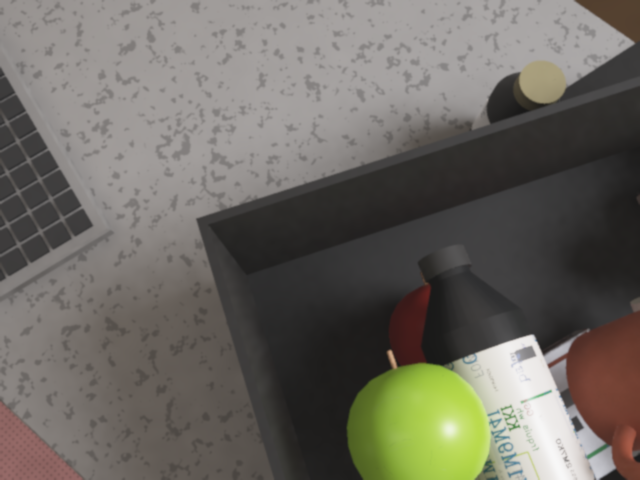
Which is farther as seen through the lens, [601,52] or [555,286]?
[601,52]

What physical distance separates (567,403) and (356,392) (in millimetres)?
149

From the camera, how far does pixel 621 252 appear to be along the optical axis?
492 millimetres

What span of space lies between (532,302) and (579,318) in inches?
1.46

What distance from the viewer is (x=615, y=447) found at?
0.333 metres

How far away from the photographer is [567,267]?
49.0cm

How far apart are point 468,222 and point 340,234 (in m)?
0.110

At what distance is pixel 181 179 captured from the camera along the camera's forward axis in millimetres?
512

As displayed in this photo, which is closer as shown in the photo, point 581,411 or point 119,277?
point 581,411

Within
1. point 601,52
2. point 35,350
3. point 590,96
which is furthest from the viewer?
point 601,52

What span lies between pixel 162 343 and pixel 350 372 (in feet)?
0.479

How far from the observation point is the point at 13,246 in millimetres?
486

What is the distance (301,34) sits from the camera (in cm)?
53.9

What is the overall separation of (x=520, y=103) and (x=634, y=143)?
13.9 cm

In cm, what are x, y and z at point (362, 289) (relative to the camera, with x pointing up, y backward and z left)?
(-3.8, -48.7, -3.3)

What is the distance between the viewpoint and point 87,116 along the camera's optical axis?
52.4cm

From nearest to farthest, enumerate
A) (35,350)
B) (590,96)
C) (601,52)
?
(590,96) → (35,350) → (601,52)

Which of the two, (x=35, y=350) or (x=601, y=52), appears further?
(x=601, y=52)

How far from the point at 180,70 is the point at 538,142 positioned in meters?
0.303

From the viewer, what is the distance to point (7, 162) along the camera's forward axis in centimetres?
49.8

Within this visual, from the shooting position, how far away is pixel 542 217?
0.499 meters

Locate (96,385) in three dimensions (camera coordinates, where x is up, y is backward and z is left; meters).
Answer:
(-0.110, -0.477, 0.170)

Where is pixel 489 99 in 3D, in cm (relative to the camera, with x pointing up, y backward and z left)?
(9.9, -44.5, -12.0)
